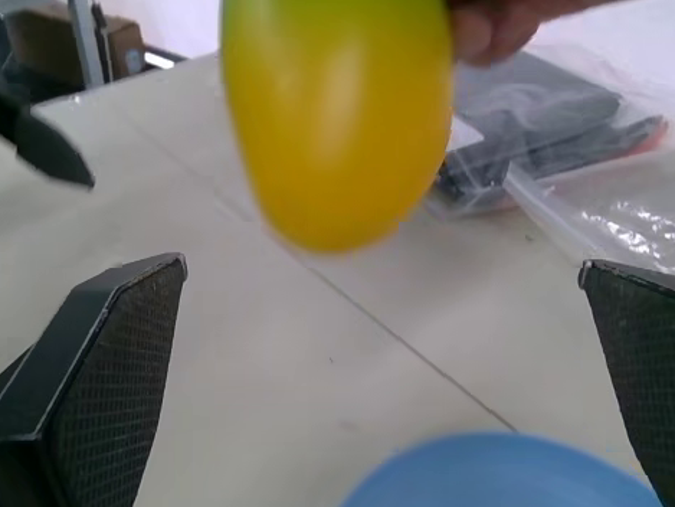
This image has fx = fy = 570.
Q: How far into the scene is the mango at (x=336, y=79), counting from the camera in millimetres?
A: 117 mm
